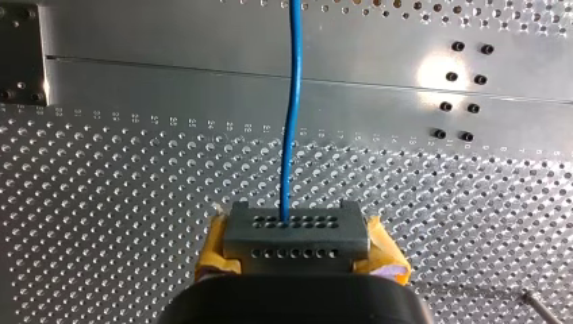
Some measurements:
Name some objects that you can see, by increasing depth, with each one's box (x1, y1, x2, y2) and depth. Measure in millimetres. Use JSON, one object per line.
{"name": "black metal plate", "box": [0, 3, 46, 105], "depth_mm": 415}
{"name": "black screw", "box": [0, 89, 15, 100], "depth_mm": 420}
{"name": "black screw", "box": [459, 132, 474, 142], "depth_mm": 440}

